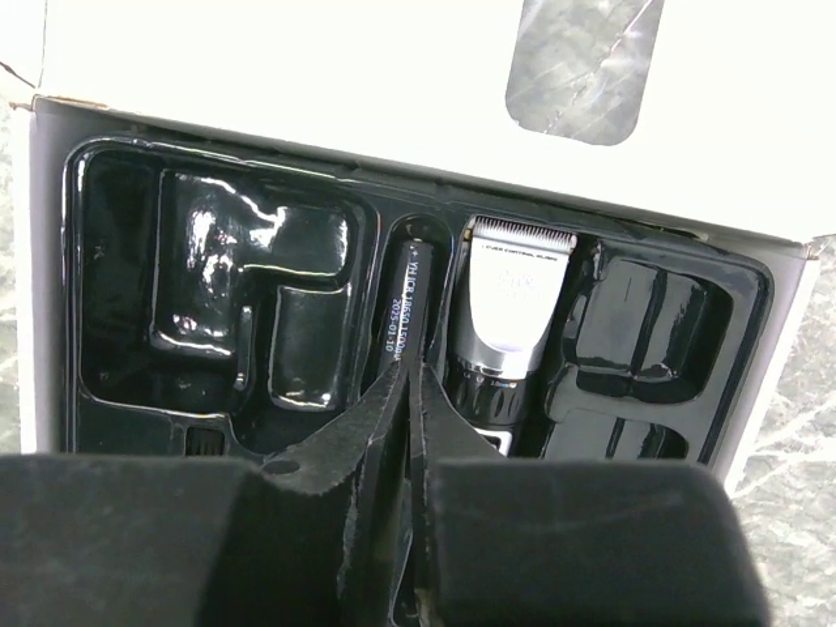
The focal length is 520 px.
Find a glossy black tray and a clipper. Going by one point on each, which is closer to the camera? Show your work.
Glossy black tray: at (227, 267), depth ≈ 22.1 cm
Clipper: at (512, 281), depth ≈ 19.7 cm
Comparison: 19.7 < 22.1
Closer: clipper
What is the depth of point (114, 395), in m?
0.20
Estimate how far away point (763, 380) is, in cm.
19.1
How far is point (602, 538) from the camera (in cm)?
3.1
